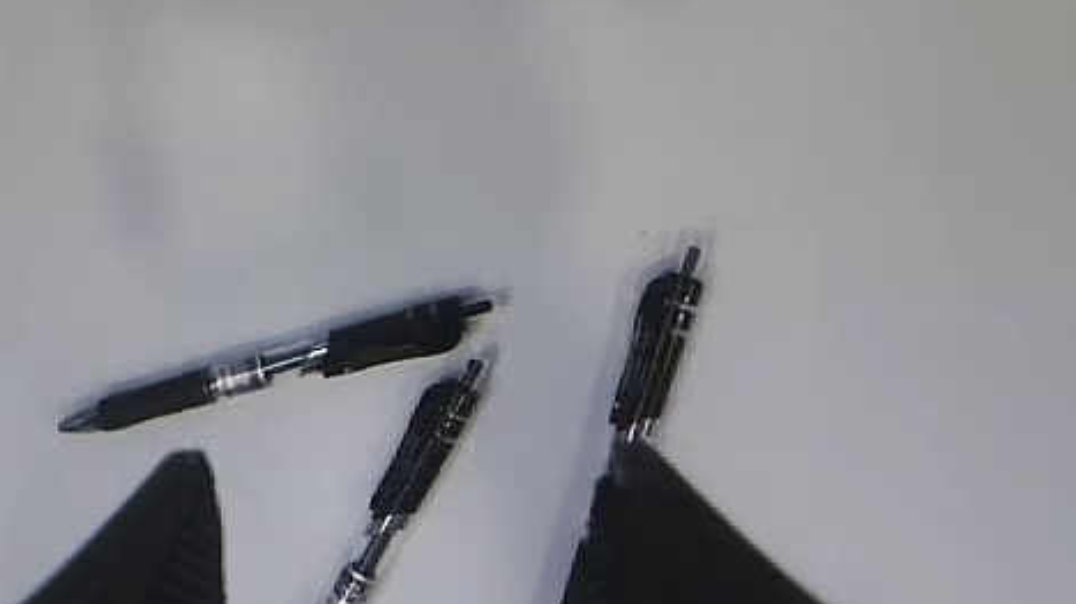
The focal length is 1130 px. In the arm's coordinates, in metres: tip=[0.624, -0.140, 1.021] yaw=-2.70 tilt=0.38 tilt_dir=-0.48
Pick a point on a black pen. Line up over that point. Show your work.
Black pen: at (671, 298)
Spot straight below the gripper: (560, 232)
Offset right in the picture: about 0.033 m
Offset up in the picture: about -0.017 m
Picture right, in the arm's axes = (cos(yaw), sin(yaw)) = (cos(-2.70), sin(-2.70)) = (-0.904, -0.427)
Picture up, in the arm's axes = (-sin(yaw), cos(yaw)) = (0.427, -0.904)
Move = offset right * picture right + offset up * picture up = 0.033 * (-0.904, -0.427) + (-0.017) * (0.427, -0.904) = (-0.037, 0.001) m
New position = tip + move = (0.624, -0.140) + (-0.037, 0.001) = (0.587, -0.139) m
Length of the move = sqrt((-0.037)^2 + 0.001^2) = 0.037 m
Lined up already (within 0.02 m)? 0.037 >= 0.02, so no
